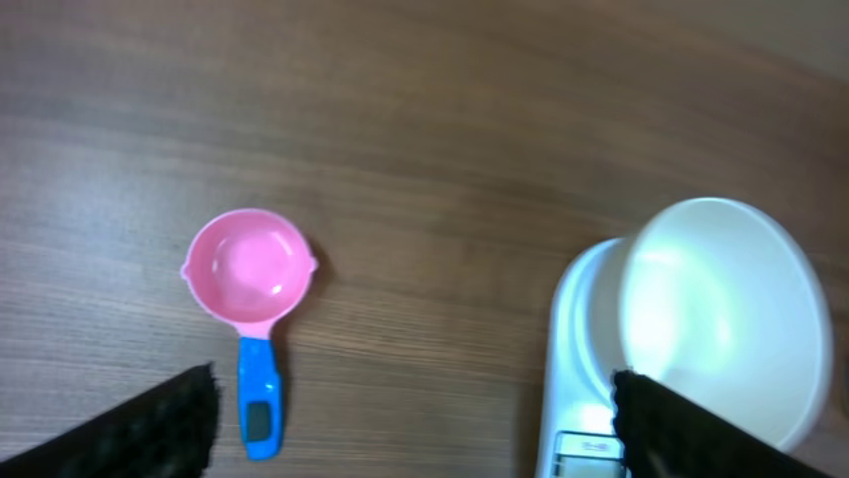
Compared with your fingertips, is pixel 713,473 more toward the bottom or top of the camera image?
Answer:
Bottom
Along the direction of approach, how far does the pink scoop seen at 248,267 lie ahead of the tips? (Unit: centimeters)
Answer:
Approx. 18.5 cm
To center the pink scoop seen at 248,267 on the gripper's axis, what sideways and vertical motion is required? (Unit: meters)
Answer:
0.120 m to the left, 0.074 m down
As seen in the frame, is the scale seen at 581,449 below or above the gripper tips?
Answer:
Below
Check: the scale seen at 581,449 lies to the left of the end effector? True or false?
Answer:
False
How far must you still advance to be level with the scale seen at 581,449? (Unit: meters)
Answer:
Approx. 0.149 m
